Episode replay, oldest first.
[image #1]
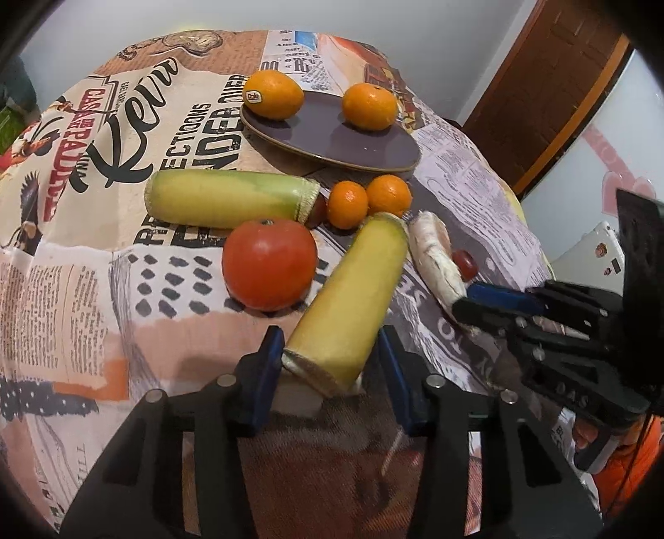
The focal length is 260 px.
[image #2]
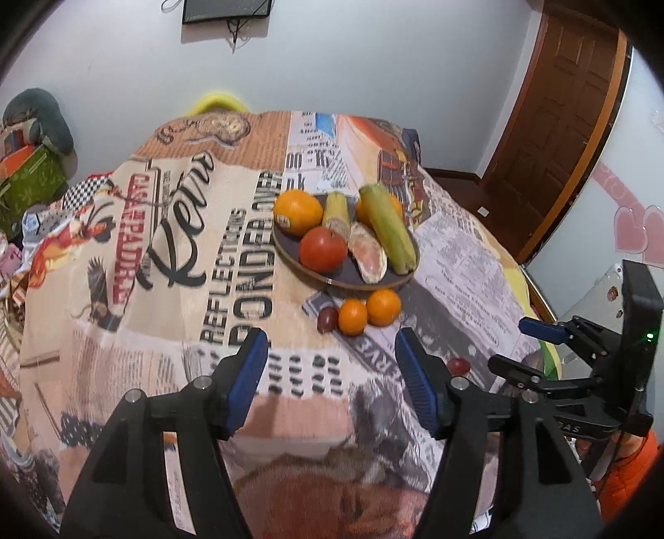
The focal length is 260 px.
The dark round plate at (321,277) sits 26.0 cm from the camera.
